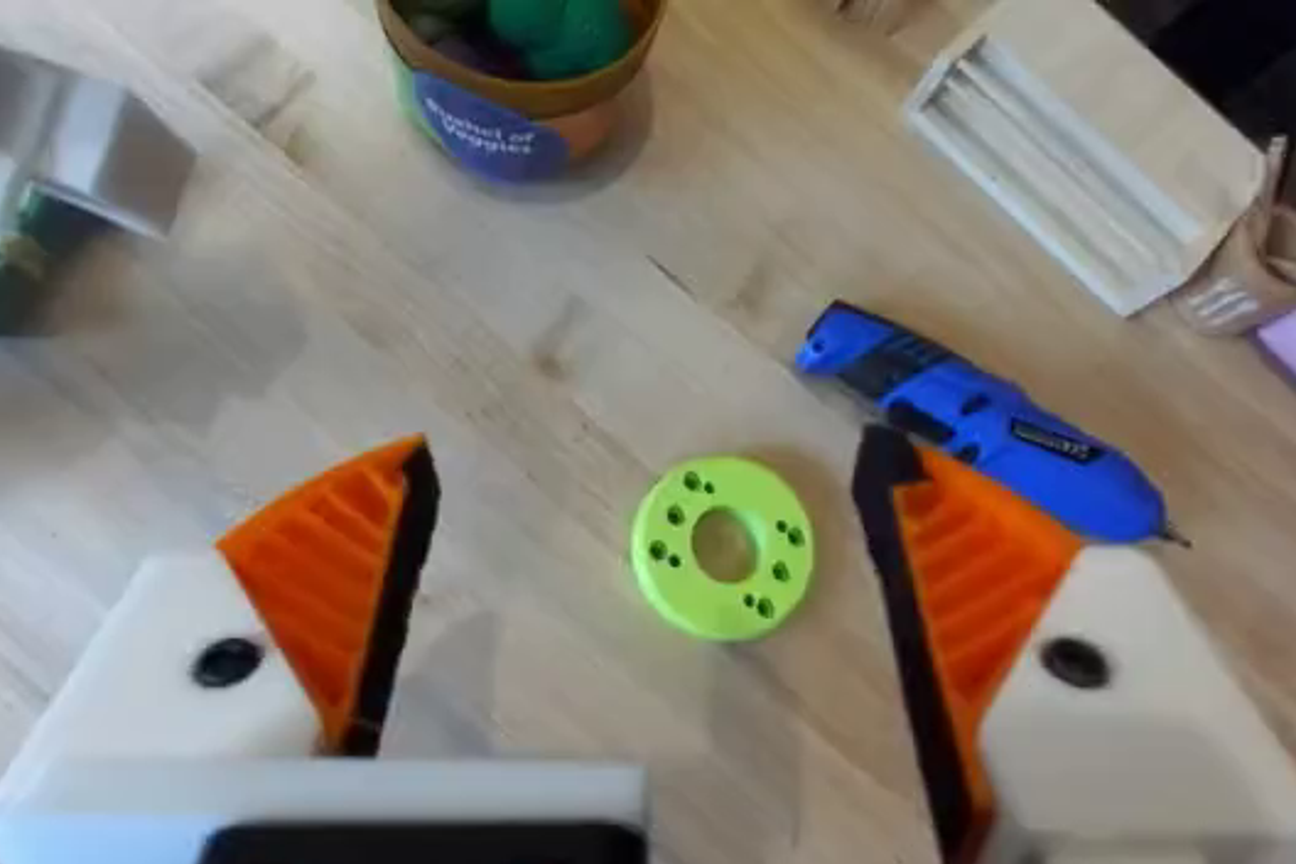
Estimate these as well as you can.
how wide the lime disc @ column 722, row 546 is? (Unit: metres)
It's about 0.089 metres across.
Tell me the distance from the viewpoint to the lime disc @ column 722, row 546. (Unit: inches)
It's roughly 17.3 inches from the lens.
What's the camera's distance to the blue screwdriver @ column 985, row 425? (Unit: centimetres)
45.1 centimetres or so.
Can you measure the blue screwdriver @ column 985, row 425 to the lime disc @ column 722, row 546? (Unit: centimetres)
Roughly 14.6 centimetres in a straight line.
